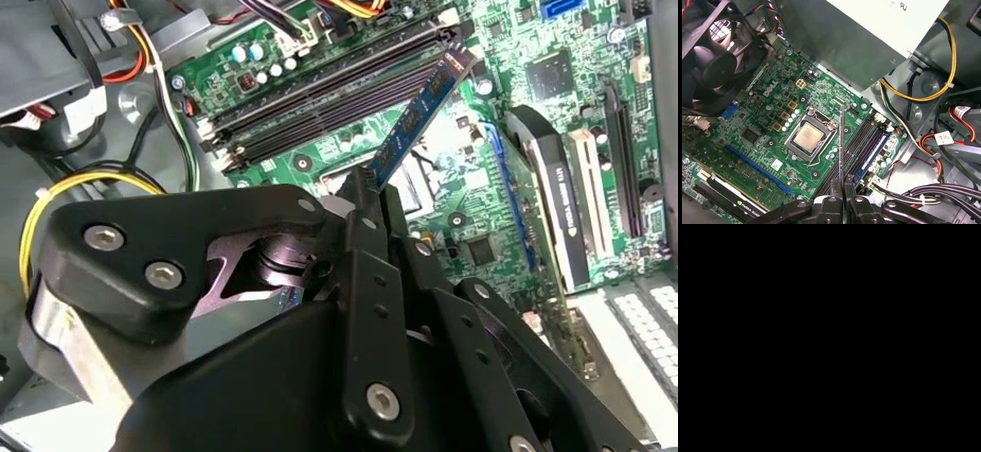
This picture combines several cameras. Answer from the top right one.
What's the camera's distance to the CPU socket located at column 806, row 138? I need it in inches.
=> About 10.1 inches
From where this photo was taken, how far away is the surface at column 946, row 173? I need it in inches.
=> About 9.6 inches
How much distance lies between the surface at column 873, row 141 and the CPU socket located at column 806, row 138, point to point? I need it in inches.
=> About 3.7 inches
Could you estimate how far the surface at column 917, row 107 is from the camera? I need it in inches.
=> About 11.2 inches
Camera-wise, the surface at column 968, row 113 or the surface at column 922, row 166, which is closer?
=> The surface at column 968, row 113
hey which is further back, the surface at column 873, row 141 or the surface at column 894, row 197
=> The surface at column 873, row 141
